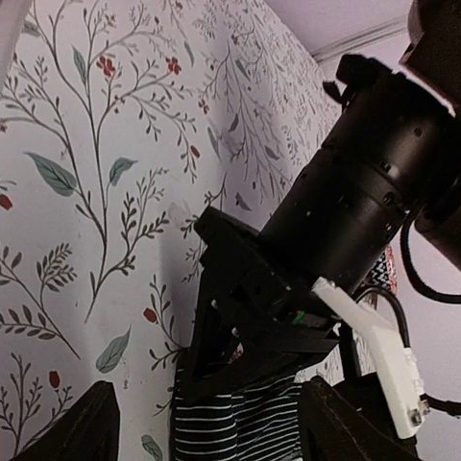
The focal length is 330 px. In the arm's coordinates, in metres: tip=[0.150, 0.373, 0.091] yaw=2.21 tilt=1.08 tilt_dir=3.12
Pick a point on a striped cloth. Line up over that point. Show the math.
Striped cloth: pixel (248, 424)
Spot straight below the gripper: (82, 371)
Error right in the image ≈ 0.120 m
Error up in the image ≈ -0.048 m
Image right, in the arm's axes = (cos(yaw), sin(yaw)) = (cos(2.21), sin(2.21)) = (-0.597, 0.803)
Image up, in the arm's axes = (-sin(yaw), cos(yaw)) = (-0.803, -0.597)
Move = error right · image right + error up · image up = 0.120 · (-0.597, 0.803) + (-0.048) · (-0.803, -0.597) = (-0.033, 0.125) m
New position = tip + move = (0.150, 0.373) + (-0.033, 0.125) = (0.117, 0.498) m
Distance to move = √((-0.033)² + 0.125²) = 0.129 m
Lined up before the move (within 0.02 m)? 0.129 ≥ 0.02, so no
